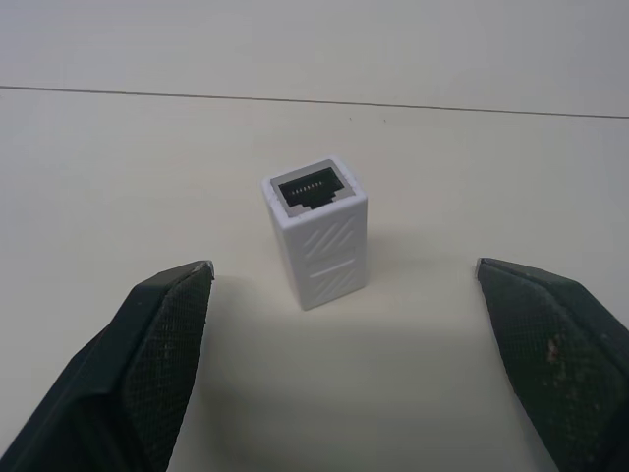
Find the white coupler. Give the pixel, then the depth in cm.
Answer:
(314, 239), 8.8 cm

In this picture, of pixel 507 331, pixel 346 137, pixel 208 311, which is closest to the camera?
pixel 507 331

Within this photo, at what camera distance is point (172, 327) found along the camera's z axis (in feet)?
0.24

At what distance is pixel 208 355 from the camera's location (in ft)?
0.33

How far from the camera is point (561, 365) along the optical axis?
2.59 inches

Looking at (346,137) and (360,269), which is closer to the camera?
(360,269)

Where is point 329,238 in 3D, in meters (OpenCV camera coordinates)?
(0.003, 0.000, 0.089)

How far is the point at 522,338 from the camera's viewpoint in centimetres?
7.8

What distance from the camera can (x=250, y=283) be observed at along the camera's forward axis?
110mm

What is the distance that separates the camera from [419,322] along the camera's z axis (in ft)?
0.33

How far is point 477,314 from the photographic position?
102 mm

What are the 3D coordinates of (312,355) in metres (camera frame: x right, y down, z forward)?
(-0.001, 0.030, 0.098)

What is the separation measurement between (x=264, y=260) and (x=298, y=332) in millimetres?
25

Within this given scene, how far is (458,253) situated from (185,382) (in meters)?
0.08

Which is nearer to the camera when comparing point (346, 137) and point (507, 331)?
point (507, 331)

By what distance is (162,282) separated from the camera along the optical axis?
0.255 feet

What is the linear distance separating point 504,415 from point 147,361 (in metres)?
0.08

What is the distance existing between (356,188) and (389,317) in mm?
37
